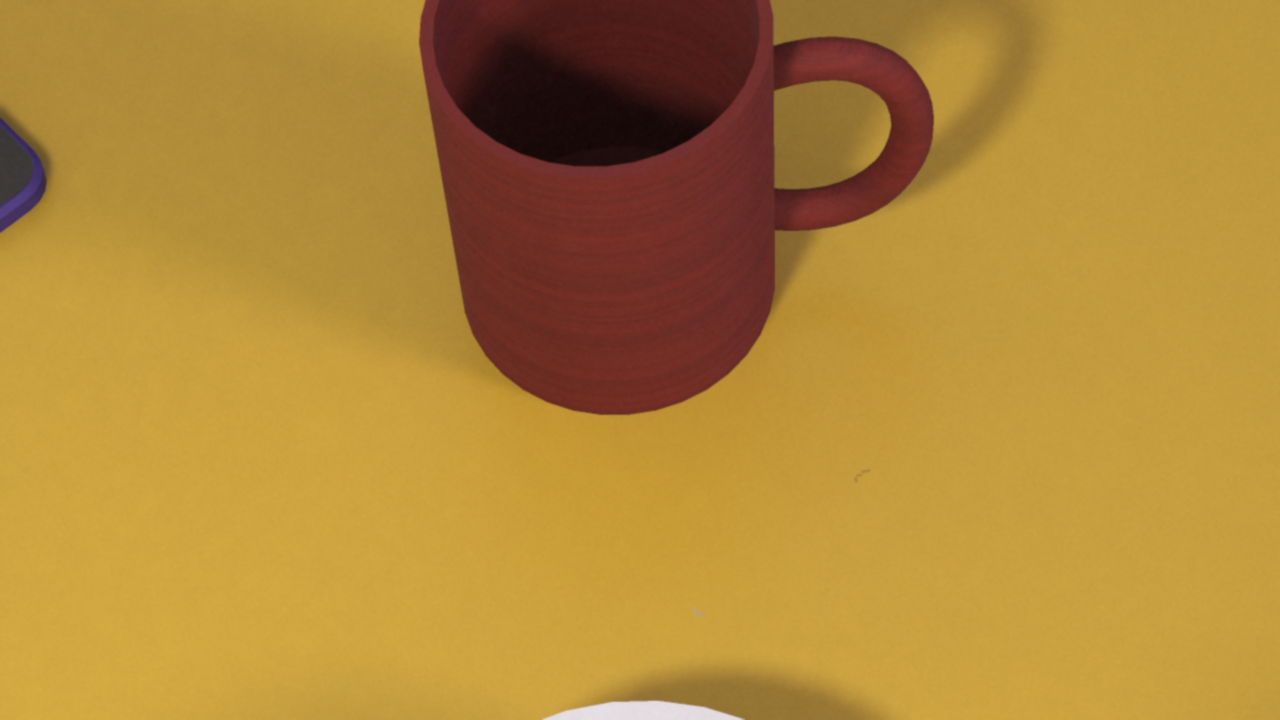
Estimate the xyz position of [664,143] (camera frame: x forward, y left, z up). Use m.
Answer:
(0.805, -0.006, 0.053)

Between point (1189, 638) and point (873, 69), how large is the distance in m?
0.149

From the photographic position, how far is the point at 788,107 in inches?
32.21

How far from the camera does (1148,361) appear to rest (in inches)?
30.65

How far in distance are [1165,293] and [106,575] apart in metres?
0.261

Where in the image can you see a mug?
(652, 233)

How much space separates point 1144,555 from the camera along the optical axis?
75.3 centimetres

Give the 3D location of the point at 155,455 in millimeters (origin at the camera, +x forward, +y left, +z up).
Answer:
(777, 115, -23)

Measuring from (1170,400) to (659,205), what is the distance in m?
0.148

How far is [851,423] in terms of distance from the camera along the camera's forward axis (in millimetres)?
773

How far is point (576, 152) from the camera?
80.9 cm

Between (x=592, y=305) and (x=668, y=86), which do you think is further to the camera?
(x=668, y=86)

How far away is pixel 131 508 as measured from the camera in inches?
30.31

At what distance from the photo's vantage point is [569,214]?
69.9 cm

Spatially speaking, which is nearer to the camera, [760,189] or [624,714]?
[624,714]

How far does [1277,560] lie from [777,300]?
0.135 m

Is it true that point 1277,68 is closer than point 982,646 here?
No

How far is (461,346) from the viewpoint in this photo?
78.8 centimetres
